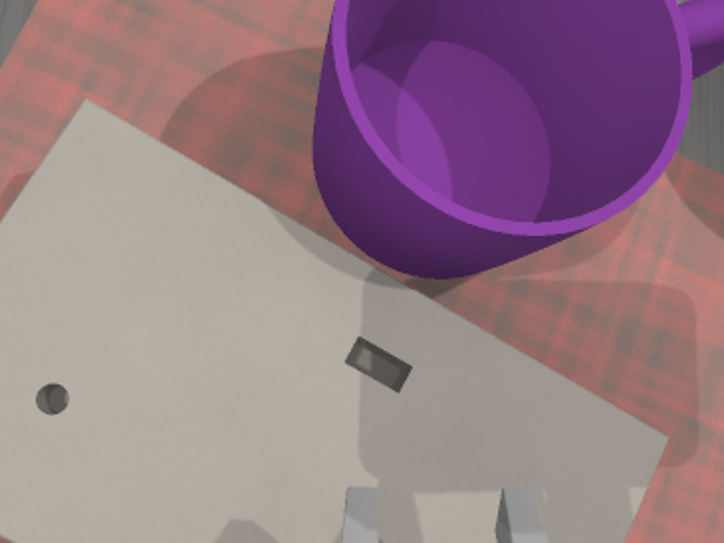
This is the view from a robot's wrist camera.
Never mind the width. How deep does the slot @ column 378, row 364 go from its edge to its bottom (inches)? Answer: 0.4 inches.
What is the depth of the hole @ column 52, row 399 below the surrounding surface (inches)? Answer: 0.4 inches.
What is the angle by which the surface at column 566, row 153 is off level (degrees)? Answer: 87 deg.
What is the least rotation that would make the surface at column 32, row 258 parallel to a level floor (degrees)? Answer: 0 deg.
